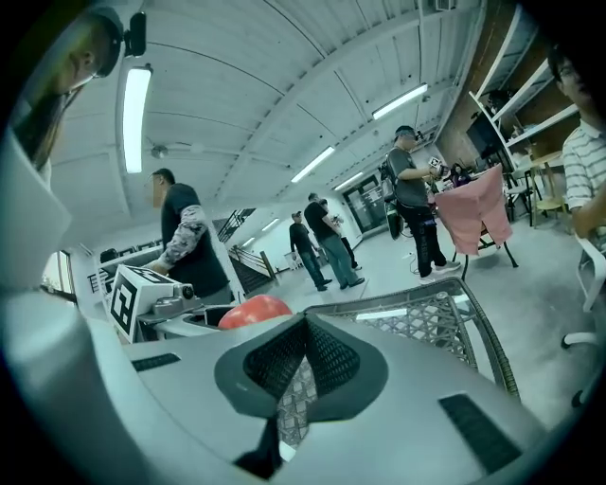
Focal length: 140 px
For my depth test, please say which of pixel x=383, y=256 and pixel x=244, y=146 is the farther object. Between pixel x=383, y=256 and pixel x=244, y=146, the one lying at greater depth is pixel x=383, y=256.
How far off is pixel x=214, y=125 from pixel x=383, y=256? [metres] The Euclidean distance from pixel x=383, y=256 to pixel x=214, y=125 measures 3.96 meters.
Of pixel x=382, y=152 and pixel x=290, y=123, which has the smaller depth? Pixel x=382, y=152 and pixel x=290, y=123 differ in depth, and the closer of them is pixel x=290, y=123.
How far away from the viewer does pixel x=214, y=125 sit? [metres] Pixel x=214, y=125 has a depth from the camera of 1.45 meters.
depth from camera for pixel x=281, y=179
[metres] Seen from the camera, pixel x=281, y=179 lies at a depth of 3.74 meters.
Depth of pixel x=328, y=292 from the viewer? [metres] The distance between the lens and pixel x=328, y=292 is 2.69 meters.
